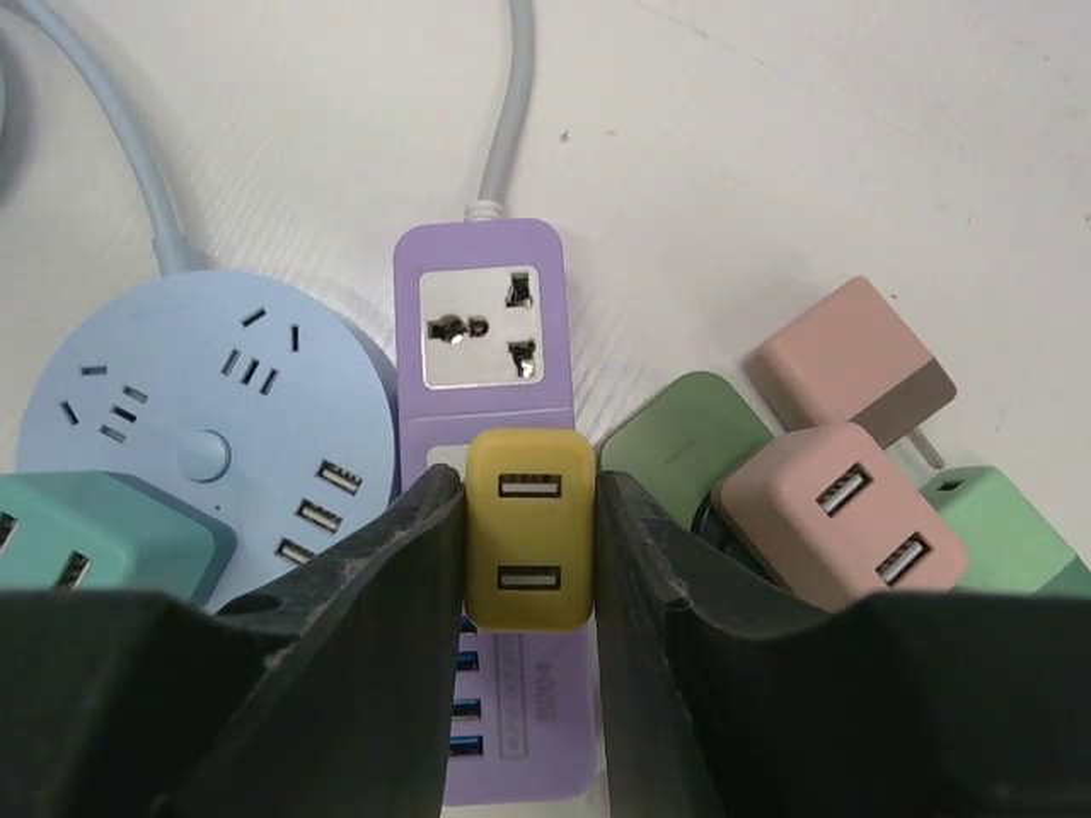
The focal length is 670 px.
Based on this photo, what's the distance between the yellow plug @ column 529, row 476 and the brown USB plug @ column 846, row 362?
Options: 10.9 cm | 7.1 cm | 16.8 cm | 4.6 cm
10.9 cm
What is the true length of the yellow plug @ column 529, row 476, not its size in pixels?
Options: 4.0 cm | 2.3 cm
4.0 cm
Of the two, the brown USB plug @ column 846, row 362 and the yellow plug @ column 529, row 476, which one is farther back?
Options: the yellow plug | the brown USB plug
the brown USB plug
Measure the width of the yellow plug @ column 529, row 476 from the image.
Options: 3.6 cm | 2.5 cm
2.5 cm
